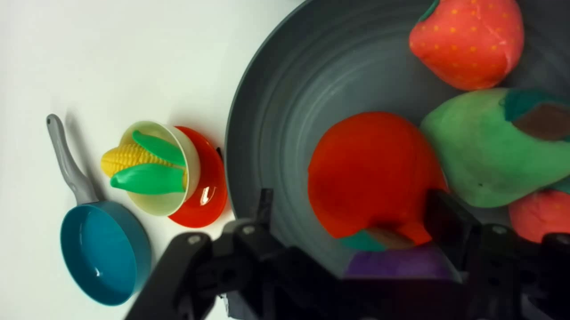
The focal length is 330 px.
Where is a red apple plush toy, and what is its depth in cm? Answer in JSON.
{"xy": [372, 173], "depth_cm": 15.9}
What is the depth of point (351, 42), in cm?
22.2
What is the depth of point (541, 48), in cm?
18.0
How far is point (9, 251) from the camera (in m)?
0.473
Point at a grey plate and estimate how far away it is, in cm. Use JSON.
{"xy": [272, 102], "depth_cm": 24.5}
